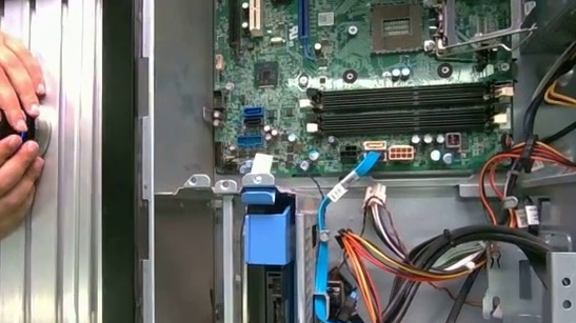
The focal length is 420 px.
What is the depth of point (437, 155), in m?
0.328
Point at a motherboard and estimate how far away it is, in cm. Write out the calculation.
Position in the image: (357, 46)
Endpoints: (215, 58), (511, 58)
Apparent size = 511 − 215 = 296 px
Physical size ≈ 24.4 cm
Depth = focal length × physical size / apparent size = 420 × 24.4 / 296 = 34.6 cm
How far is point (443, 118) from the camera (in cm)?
32.9
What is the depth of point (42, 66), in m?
0.440
